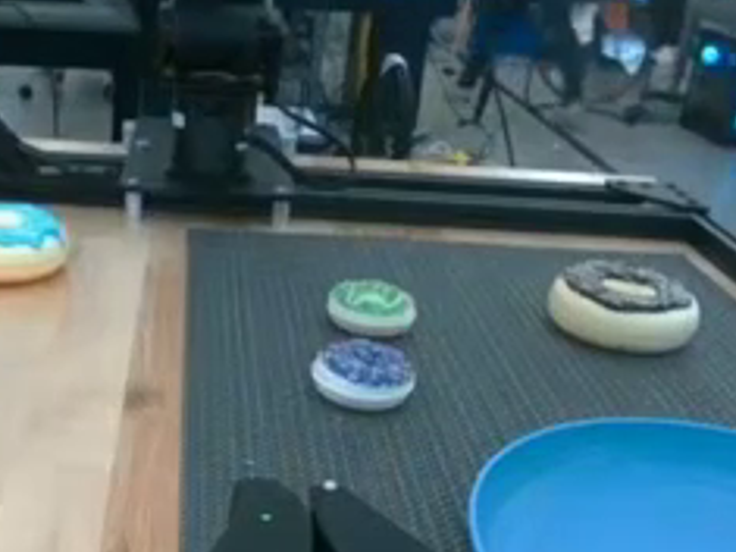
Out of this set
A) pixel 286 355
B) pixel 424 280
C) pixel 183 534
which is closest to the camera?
pixel 183 534

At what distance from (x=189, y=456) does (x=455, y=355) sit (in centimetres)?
17.7

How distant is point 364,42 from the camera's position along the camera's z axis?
1565 mm

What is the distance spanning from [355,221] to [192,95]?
14.6 centimetres

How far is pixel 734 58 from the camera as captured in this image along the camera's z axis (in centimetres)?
383.0

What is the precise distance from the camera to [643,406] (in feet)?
1.715

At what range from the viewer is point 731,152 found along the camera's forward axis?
4055mm

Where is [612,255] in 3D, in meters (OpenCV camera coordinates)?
(0.164, -0.012, 0.738)

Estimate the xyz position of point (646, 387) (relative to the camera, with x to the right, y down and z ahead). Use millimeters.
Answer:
(139, 58, 541)

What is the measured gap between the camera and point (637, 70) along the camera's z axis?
12.530ft

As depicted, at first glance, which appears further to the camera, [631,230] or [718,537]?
[631,230]

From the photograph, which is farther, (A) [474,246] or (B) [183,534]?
(A) [474,246]

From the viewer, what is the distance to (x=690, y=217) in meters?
0.793

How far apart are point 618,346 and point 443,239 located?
0.174 m

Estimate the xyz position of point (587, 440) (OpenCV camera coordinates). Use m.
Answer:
(0.083, 0.065, 0.410)

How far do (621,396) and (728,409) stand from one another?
5.1 cm

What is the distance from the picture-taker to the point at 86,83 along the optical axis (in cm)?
121.3

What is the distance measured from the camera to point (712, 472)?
0.425 m

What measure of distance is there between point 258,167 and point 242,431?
0.325 m

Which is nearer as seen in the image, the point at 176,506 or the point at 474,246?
the point at 176,506

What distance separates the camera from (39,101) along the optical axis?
1.192 meters

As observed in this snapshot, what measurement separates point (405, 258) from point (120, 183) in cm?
20.5

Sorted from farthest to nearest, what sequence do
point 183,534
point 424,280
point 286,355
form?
point 424,280 → point 286,355 → point 183,534
